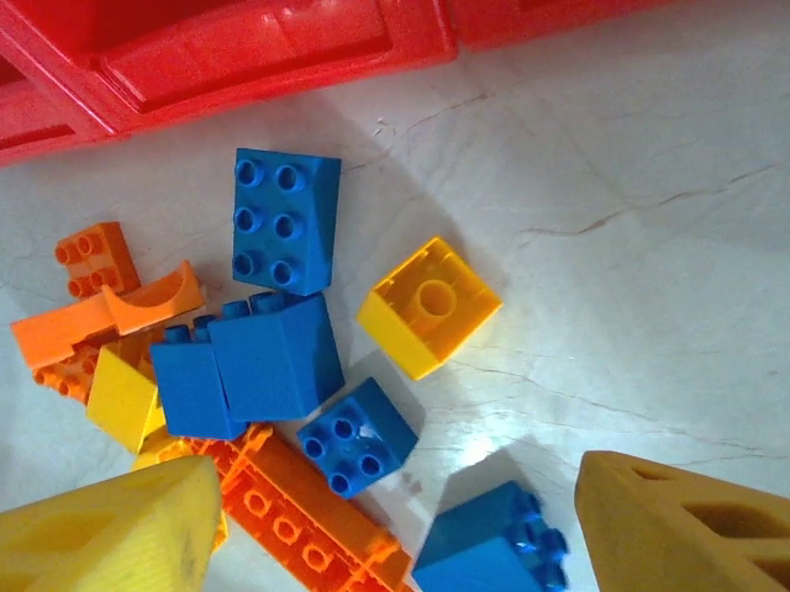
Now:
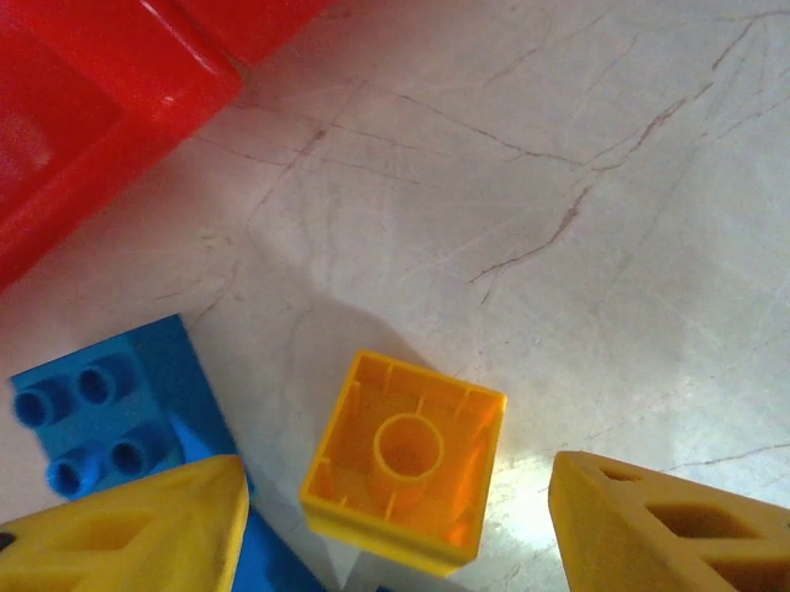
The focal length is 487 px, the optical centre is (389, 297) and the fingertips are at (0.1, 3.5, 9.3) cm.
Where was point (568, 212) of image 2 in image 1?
[598, 221]
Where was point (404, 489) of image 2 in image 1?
[423, 318]
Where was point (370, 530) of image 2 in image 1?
[397, 329]
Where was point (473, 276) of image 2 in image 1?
[523, 229]
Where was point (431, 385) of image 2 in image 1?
[465, 276]
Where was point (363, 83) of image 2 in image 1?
[526, 79]
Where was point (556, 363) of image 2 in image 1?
[542, 303]
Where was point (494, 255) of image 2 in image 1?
[542, 223]
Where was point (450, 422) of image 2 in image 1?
[465, 301]
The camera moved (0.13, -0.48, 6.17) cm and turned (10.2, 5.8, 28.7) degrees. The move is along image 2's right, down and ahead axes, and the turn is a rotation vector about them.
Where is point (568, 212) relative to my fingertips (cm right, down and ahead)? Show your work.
Same point in image 1: (598, 221)
Lens distortion: small
Without the rotation = (598, 221) rotated by (-10.2, -5.8, -28.7) degrees = (502, 232)
Shift in x = 502 - 568 = -66 px
Pixels from centre = 502 - 389 = 113 px
Depth = (focal length * move right - pixels from centre * move ahead) / shift = (487 * 0.13 - 113 * 6.17) / (-66) = (63.31 - 697.21) / (-66) = -633.9 / (-66) = 9.6 cm
Right of the camera = (x - centre x) * depth / focal length = (568 - 389) * 9.6 / 487 = 3.5 cm
Down from the camera = (y - centre y) * depth / focal length = (212 - 297) * 9.6 / 487 = -1.7 cm
From the fingertips = (right, down, depth) - fingertips = (3.5, -1.7, 9.6) - (0.1, 3.5, 9.3) = (3.4, -5.2, 0.3) cm
If I closed now, would that point be between the fingertips? no
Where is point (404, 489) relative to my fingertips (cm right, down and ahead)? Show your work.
Same point in image 1: (423, 318)
Lens distortion: small
Without the rotation = (423, 318) rotated by (-10.2, -5.8, -28.7) degrees = (403, 395)
Shift in y = 395 - 489 = -94 px
Pixels from centre = 395 - 297 = 98 px
Depth = (focal length * move down - pixels from centre * move ahead) / shift = (487 * (-0.48) - 98 * 6.17) / (-94) = (-233.76 - 604.66) / (-94) = -838.42 / (-94) = 8.9 cm
Right of the camera = (x - centre x) * depth / focal length = (404 - 389) * 8.9 / 487 = 0.3 cm
Down from the camera = (y - centre y) * depth / focal length = (489 - 297) * 8.9 / 487 = 3.5 cm
From the fingertips = (right, down, depth) - fingertips = (0.3, 3.5, 8.9) - (0.1, 3.5, 9.3) = (0.2, 0.0, -0.4) cm
If I closed now, would that point be between the fingertips? yes
